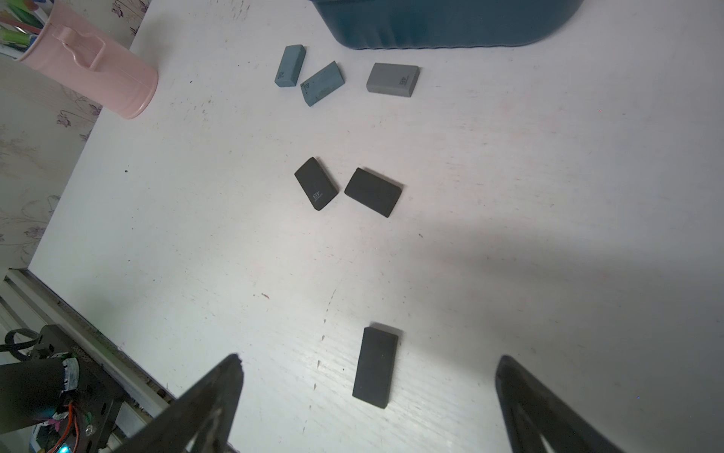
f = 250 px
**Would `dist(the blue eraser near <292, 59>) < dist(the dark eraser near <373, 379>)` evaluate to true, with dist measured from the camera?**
no

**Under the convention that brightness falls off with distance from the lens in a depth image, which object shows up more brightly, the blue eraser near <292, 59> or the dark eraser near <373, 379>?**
the dark eraser

